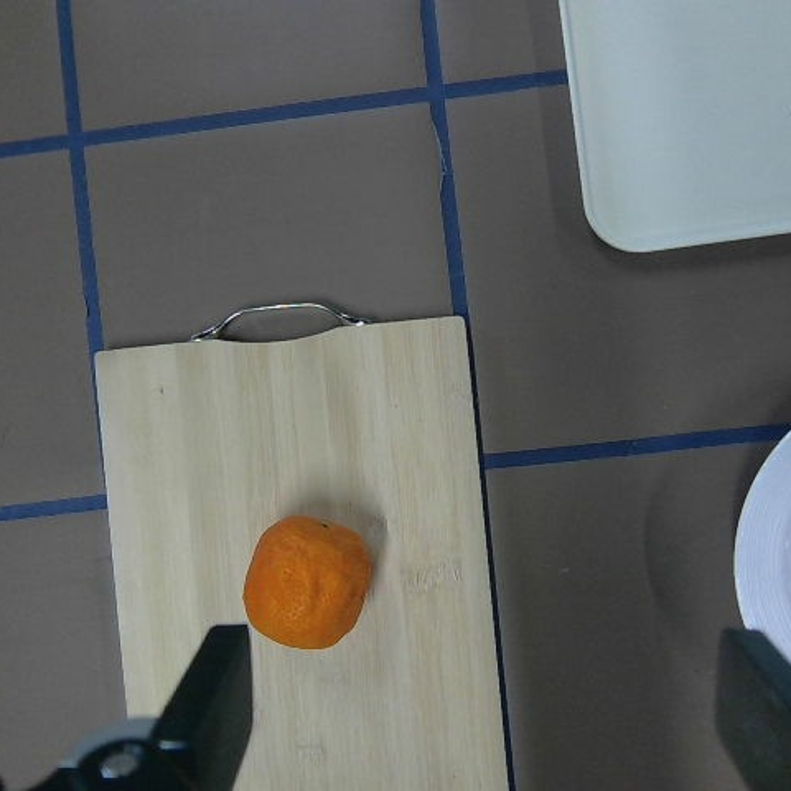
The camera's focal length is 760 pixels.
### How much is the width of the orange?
~71 mm

